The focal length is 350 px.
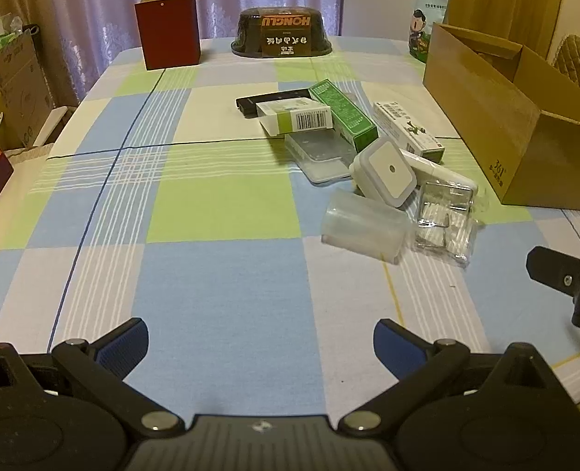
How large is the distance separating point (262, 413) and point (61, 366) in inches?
6.75

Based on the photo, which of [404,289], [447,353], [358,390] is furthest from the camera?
[404,289]

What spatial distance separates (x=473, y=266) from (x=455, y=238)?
1.33 inches

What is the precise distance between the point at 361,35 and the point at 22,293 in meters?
1.413

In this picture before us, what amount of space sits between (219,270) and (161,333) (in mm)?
75

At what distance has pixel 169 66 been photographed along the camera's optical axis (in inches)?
23.34

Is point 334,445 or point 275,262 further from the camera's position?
point 275,262

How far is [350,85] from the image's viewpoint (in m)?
0.551

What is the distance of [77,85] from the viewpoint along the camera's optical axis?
1.438 metres

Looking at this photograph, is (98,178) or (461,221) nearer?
(461,221)

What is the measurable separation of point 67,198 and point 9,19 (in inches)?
50.76

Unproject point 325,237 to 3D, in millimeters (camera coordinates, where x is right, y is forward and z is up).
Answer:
(32, 313, -2)

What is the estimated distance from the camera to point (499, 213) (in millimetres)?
355

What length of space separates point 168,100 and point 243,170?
23.4 centimetres

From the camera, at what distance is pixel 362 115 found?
36.3 cm

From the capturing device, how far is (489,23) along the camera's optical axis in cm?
72.6

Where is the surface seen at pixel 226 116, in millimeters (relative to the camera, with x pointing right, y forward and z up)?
(-88, 466, 169)

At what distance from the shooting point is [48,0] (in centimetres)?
106.6

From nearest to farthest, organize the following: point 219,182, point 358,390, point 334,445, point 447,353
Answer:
point 334,445 < point 447,353 < point 358,390 < point 219,182

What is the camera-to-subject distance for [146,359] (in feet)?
0.763

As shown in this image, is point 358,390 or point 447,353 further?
point 358,390

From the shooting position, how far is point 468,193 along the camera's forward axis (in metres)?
0.327

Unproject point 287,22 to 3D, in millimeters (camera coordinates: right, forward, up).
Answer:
(3, 589, 418)
